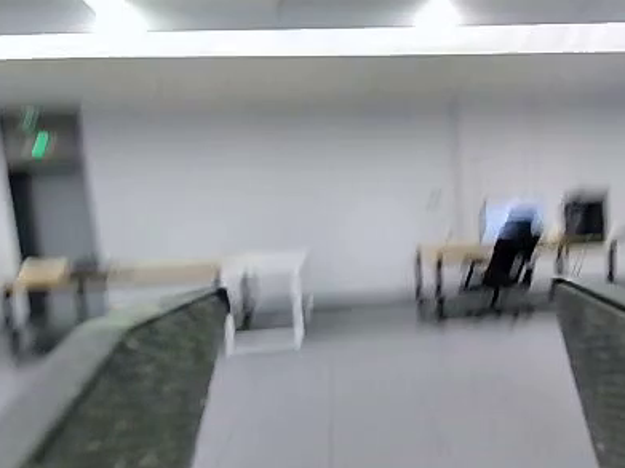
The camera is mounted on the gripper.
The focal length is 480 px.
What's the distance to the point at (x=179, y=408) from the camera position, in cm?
Somewhere near 7.9 cm.
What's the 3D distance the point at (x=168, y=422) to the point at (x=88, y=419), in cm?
Approximately 1.6 cm.
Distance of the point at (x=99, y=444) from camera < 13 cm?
Yes.
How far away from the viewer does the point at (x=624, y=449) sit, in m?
0.065 m.
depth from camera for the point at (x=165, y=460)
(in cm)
It's about 7.4 cm away.
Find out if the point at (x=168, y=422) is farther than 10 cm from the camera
No.
